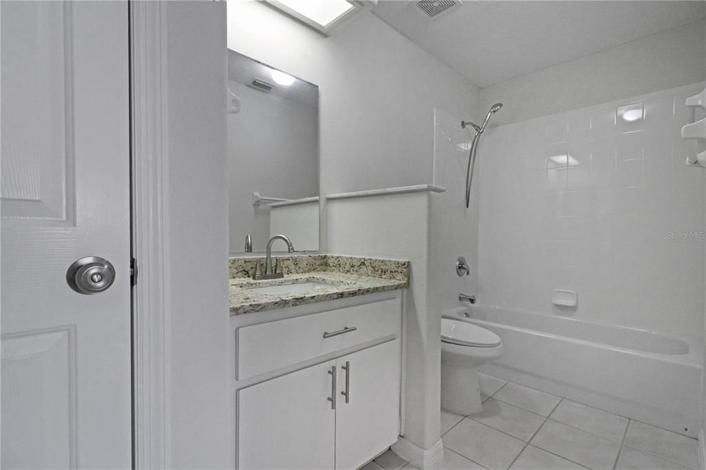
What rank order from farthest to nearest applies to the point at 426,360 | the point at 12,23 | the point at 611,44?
the point at 611,44 > the point at 426,360 > the point at 12,23

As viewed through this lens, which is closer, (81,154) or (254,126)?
(81,154)

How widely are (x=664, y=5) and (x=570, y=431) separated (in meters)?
2.60

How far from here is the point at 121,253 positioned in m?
0.70

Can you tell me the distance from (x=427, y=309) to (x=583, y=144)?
2.10 meters

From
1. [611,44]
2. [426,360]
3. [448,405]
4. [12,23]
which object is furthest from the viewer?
[611,44]

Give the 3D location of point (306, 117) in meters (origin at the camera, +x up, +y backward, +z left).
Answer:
(0.65, -1.85, 0.26)

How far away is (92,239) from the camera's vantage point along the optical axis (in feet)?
2.19

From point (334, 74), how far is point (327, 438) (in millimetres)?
1858

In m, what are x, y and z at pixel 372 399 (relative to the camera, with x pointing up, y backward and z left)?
(-0.69, -1.40, -0.08)

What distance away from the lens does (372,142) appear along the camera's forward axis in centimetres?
217

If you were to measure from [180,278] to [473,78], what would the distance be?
308cm

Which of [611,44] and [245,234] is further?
[611,44]

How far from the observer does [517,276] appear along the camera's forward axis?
290cm

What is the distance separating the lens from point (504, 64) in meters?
2.73

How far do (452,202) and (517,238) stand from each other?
0.69 metres

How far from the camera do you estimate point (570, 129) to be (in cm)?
265

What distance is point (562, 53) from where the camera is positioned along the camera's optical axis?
2.56 metres

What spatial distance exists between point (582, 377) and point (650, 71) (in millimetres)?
2177

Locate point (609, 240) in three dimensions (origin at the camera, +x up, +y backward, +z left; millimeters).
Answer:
(-39, -2488, -1917)

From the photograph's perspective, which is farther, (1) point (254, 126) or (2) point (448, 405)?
(2) point (448, 405)

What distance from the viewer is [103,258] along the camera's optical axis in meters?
0.68

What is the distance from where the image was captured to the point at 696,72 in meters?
2.19
